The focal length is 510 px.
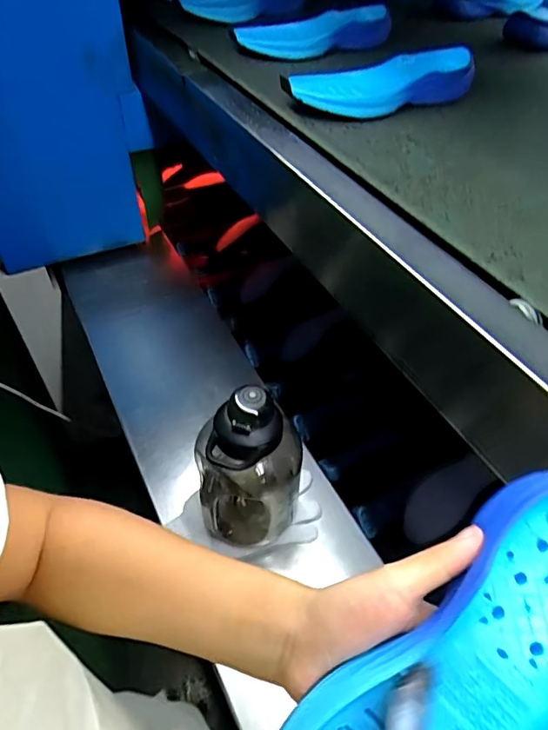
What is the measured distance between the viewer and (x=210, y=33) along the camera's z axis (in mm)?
911

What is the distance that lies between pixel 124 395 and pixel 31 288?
37.0 centimetres

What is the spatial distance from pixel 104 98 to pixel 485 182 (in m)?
0.528

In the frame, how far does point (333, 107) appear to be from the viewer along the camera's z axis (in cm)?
60.3

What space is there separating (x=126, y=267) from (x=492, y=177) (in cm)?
75.8

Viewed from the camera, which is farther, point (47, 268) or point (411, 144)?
point (47, 268)

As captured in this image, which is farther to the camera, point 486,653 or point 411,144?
point 411,144

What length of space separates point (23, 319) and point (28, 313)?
0.021 metres

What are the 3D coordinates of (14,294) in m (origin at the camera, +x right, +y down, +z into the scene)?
(-0.539, -0.147, 1.057)

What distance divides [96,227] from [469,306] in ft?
2.817

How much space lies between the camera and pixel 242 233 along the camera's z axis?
123.9 cm

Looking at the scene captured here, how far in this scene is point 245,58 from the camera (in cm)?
79.7

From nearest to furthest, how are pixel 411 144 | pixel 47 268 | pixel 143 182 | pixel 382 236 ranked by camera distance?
pixel 382 236 → pixel 411 144 → pixel 47 268 → pixel 143 182

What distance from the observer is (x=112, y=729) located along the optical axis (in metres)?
0.281

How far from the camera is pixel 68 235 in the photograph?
1025 millimetres

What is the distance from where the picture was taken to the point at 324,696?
0.237 meters

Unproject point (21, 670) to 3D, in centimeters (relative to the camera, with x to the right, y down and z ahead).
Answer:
(-11.5, 13.9, 23.1)

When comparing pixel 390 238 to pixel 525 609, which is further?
pixel 390 238

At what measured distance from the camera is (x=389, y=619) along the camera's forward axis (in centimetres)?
24.3

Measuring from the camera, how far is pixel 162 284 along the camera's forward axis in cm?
104.3

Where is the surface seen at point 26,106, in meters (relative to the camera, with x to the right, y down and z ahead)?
(-0.341, -0.357, 0.703)

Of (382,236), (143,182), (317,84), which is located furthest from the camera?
(143,182)

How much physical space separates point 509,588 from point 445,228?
304 millimetres
